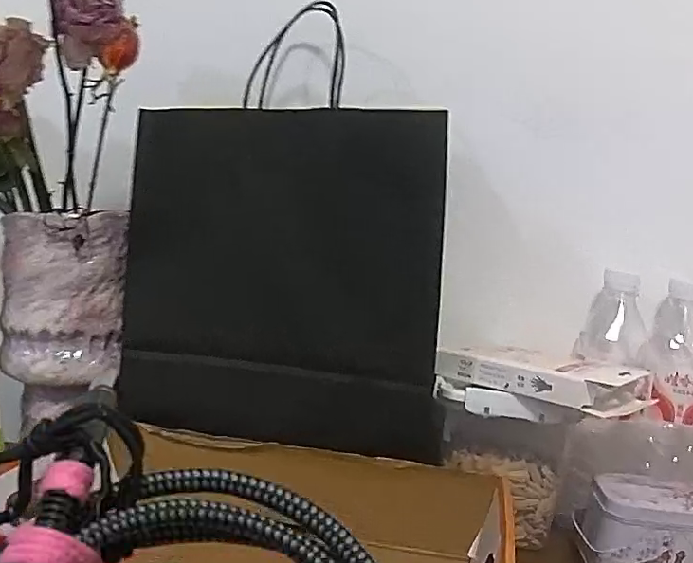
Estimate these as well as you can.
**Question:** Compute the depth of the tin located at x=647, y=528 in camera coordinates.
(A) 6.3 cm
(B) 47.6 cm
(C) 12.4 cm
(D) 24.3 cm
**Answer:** B

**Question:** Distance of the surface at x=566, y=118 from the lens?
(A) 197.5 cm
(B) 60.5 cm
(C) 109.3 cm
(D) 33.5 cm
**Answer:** B

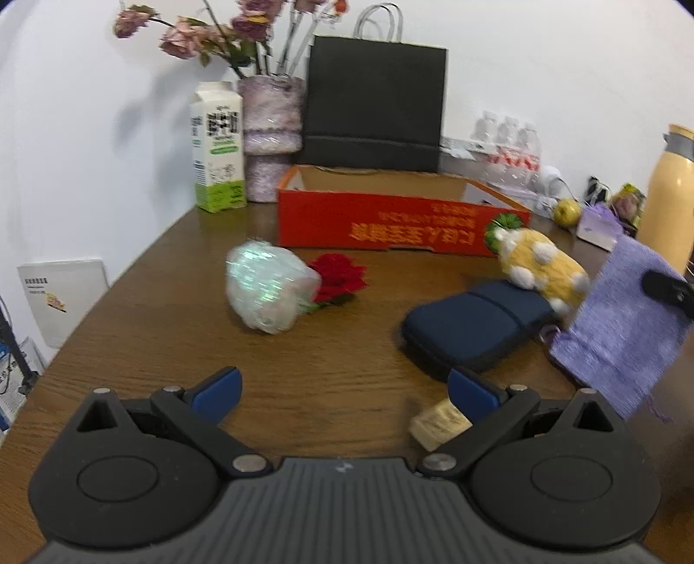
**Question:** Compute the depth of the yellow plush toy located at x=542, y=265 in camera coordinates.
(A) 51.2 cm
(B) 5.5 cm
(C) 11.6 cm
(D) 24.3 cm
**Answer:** D

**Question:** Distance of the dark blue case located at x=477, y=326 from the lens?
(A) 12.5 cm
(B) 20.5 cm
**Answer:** B

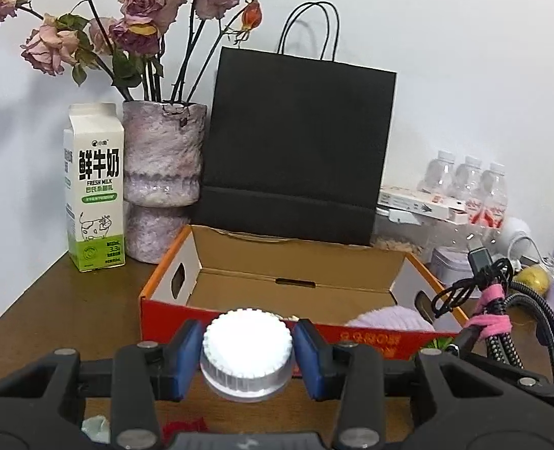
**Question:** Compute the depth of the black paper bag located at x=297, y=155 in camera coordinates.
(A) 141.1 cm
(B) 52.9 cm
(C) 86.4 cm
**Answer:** B

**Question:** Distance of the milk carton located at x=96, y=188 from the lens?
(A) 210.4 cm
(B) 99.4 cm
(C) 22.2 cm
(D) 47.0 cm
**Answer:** D

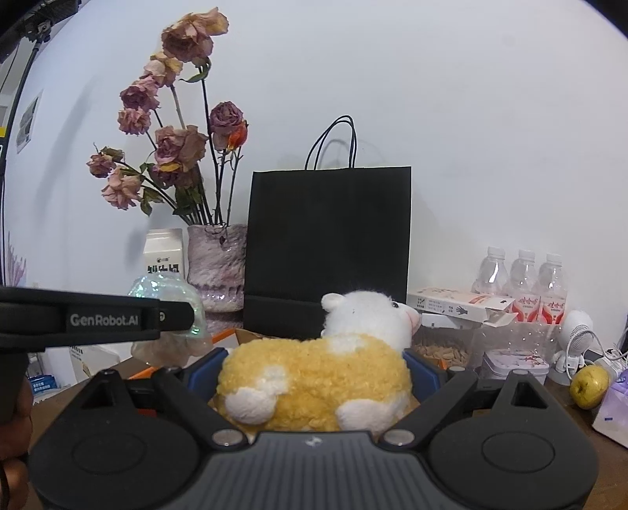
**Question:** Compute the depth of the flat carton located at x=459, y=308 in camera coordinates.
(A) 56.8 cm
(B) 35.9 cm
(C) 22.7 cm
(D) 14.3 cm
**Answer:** B

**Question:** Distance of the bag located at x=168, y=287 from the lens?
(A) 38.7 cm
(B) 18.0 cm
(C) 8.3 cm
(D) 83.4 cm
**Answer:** B

